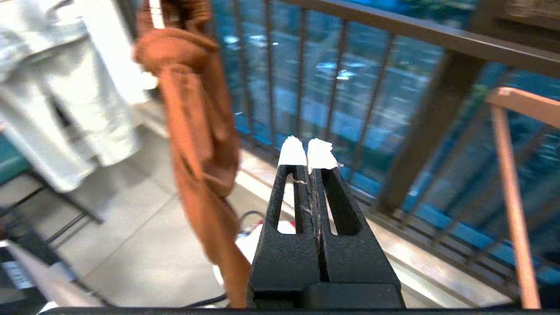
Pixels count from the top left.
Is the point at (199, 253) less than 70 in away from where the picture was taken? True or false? true
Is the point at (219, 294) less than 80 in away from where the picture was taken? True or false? true
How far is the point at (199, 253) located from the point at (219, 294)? Roughly 0.218 m in a straight line.
